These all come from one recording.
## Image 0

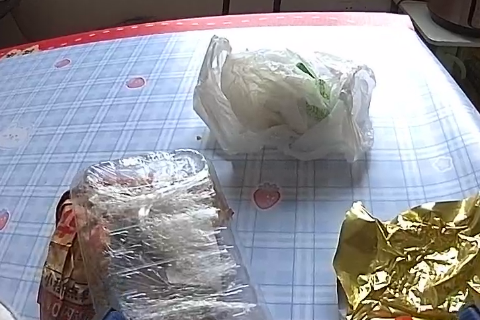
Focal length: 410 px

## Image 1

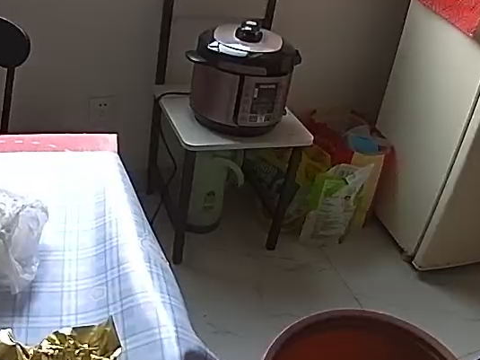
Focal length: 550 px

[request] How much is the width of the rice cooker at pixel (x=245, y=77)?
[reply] My estimate is 27.4 cm.
